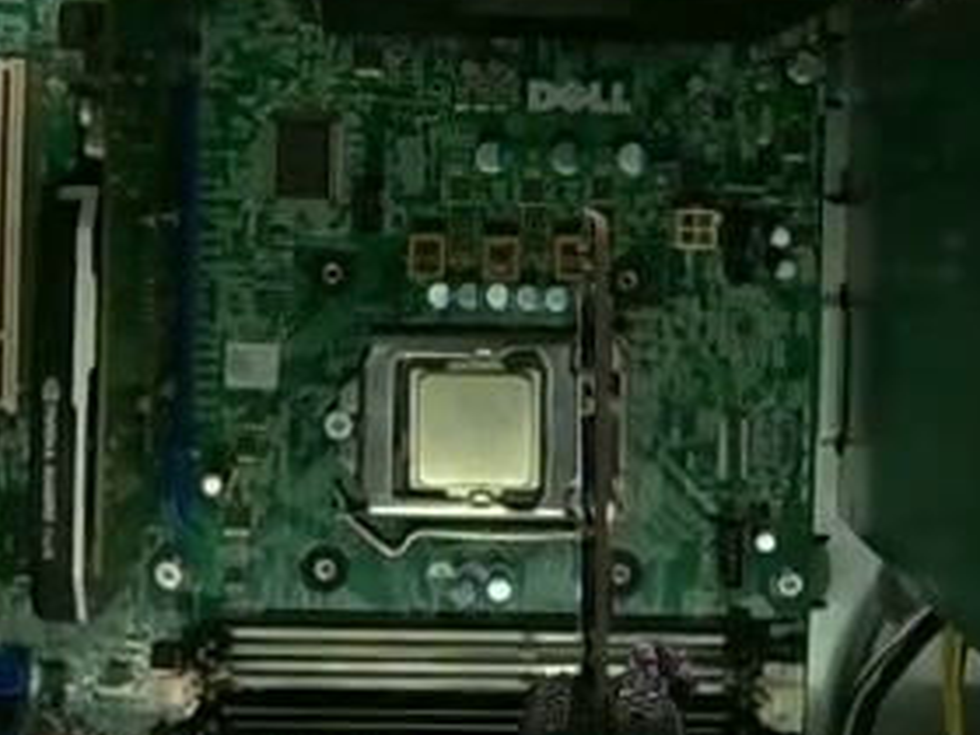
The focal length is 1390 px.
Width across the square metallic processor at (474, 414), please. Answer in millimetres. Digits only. 33
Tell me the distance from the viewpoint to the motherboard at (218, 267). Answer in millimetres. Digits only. 352
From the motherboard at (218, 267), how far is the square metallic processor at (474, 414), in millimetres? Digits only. 75
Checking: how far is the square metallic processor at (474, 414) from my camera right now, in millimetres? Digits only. 348
